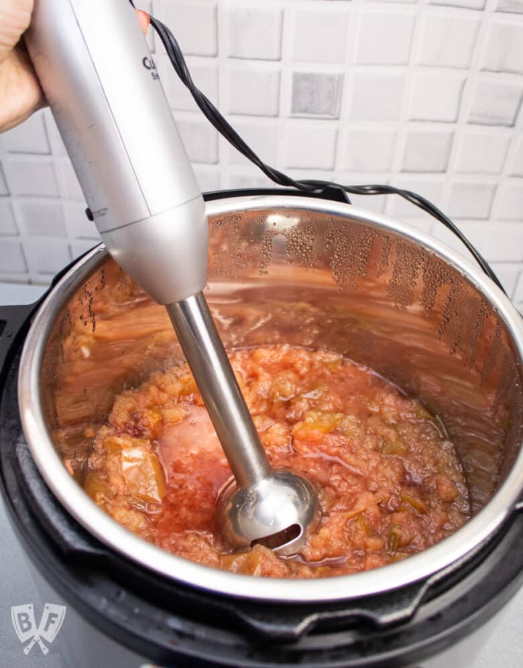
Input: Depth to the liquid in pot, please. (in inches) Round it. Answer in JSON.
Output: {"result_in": 21}
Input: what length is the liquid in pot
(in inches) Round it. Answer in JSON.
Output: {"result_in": 8}
